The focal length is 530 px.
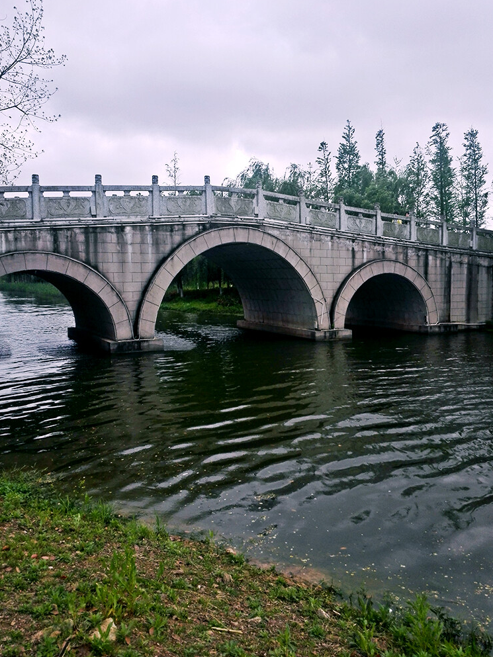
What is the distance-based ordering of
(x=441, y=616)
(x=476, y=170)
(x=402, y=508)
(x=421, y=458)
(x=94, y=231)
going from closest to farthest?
(x=441, y=616)
(x=402, y=508)
(x=421, y=458)
(x=94, y=231)
(x=476, y=170)

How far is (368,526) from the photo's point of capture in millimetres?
5365

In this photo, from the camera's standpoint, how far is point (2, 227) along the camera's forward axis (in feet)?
42.8

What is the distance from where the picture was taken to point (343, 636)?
3.60 m

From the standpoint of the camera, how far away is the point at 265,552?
16.0 ft

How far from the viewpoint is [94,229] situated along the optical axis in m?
14.4

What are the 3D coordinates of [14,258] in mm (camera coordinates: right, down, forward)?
(-5705, -1726, 13177)

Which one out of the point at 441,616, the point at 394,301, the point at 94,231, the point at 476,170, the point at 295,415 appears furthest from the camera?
the point at 476,170

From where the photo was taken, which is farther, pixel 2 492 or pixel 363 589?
pixel 2 492

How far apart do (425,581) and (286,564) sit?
1169mm

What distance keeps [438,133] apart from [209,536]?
36.5 m

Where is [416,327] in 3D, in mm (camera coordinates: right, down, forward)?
(6894, -57, 21529)

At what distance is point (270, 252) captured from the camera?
17795 millimetres

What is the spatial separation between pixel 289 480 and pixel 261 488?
437 millimetres

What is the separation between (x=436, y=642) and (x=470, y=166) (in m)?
37.7

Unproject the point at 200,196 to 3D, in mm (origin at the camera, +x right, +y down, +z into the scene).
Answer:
(-1407, -4026, 16203)

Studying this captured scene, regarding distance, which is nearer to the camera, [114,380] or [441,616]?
[441,616]

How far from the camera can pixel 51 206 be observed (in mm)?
13873

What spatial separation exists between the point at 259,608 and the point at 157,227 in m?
12.8

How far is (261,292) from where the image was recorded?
21.7 m

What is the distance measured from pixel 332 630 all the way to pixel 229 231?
13.8m

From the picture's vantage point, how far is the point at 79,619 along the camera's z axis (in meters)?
3.36
